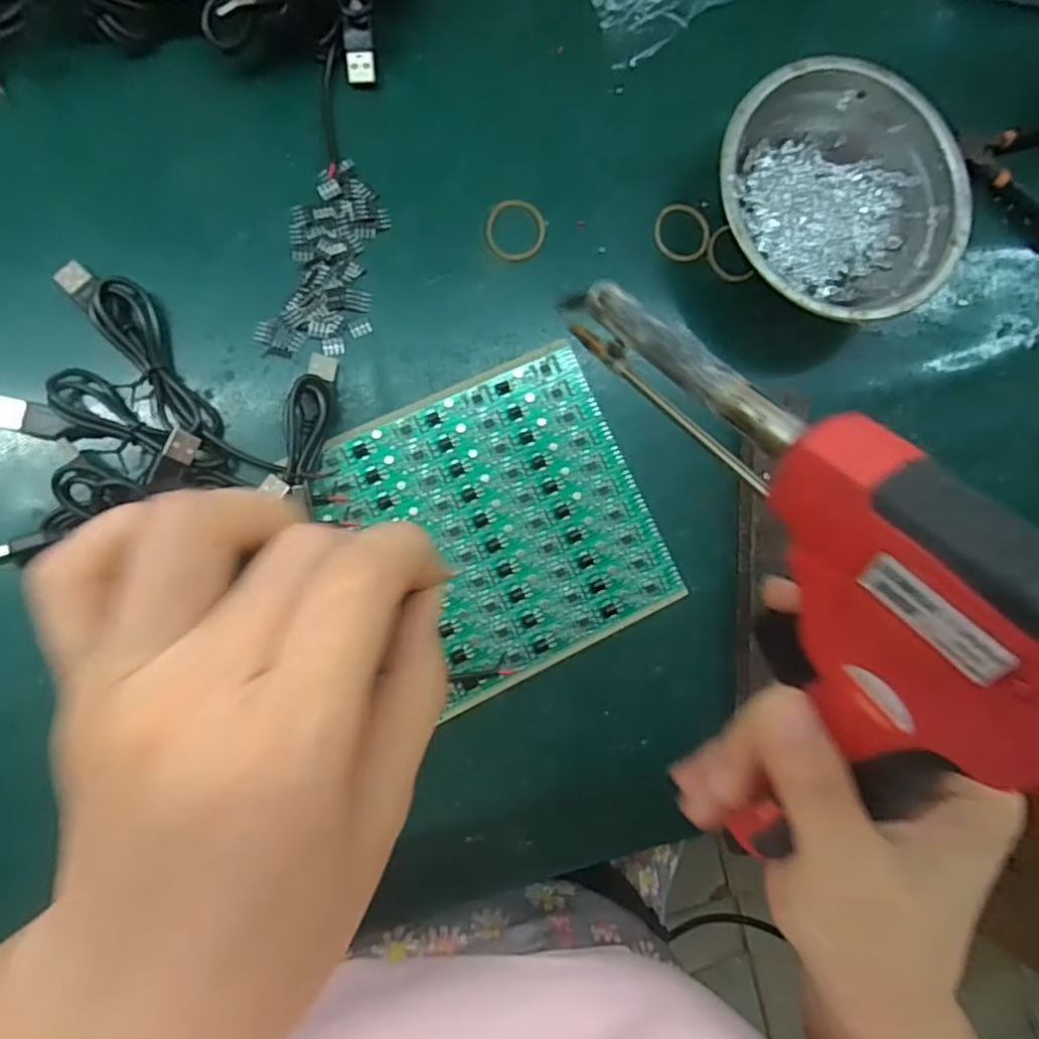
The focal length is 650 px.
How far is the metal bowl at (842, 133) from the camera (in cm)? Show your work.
Opposite edges: (846, 57), (846, 323)
Actual size ~ 13.5 cm
Apparent size = 323 - 57 = 266 px
Distance = focal length * actual size / apparent size = 650 * 13.5 / 266 = 33.0 cm
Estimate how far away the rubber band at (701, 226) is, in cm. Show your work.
Opposite edges: (682, 203), (682, 263)
Actual size ~ 3.1 cm
Apparent size = 263 - 203 = 60 px
Distance = focal length * actual size / apparent size = 650 * 3.1 / 60 = 33.6 cm
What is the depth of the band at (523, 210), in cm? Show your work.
Opposite edges: (484, 231), (547, 231)
Actual size ~ 3.2 cm
Apparent size = 547 - 484 = 63 px
Distance = focal length * actual size / apparent size = 650 * 3.2 / 63 = 33.0 cm
